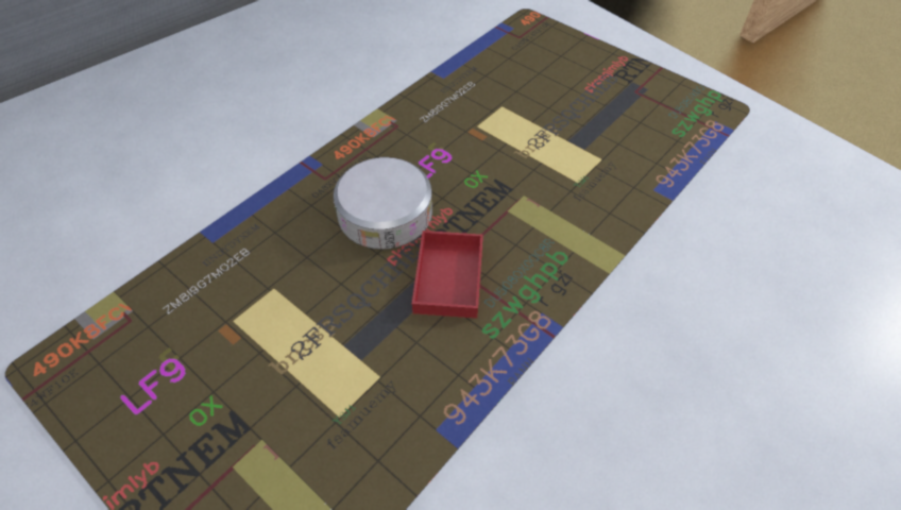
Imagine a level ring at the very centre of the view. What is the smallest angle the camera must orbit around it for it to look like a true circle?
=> 38°.
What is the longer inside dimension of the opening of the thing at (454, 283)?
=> 7 cm.
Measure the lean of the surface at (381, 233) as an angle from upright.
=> 2°.
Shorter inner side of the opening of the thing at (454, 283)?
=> 5 cm.
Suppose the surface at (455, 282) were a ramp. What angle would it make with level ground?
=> 0°.
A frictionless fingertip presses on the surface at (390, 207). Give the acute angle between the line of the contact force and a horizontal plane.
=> 90°.
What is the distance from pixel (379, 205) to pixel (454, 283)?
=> 9 cm.
